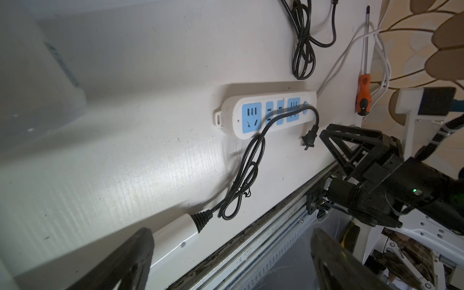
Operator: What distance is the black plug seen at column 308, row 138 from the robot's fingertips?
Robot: 291 mm
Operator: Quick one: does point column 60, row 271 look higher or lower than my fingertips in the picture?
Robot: lower
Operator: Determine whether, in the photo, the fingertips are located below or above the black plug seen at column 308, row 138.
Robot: below
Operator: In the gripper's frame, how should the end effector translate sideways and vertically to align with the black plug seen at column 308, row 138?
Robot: right: 159 mm, down: 50 mm
